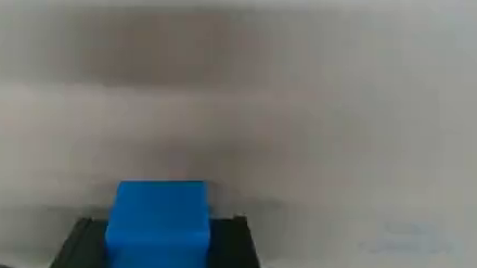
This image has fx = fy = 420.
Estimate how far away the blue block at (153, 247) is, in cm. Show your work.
Physical size ≈ 2.9 cm
Edges: (107, 247), (207, 247)
Size in the image = 207 − 107 = 100 px
Depth = focal length × physical size / size in the image = 420 × 2.9 / 100 = 12.2 cm
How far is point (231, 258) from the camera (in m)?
0.117
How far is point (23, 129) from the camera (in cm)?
15.9
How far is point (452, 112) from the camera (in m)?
0.162
